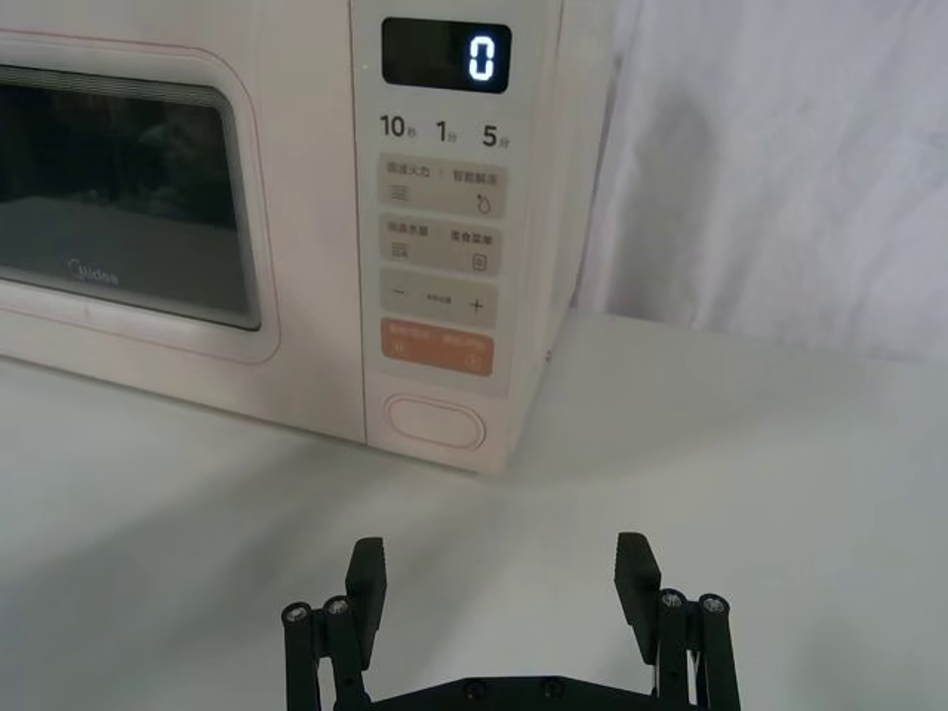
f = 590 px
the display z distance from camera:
22.6 centimeters
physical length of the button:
5.7 centimeters
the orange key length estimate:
5.8 centimeters
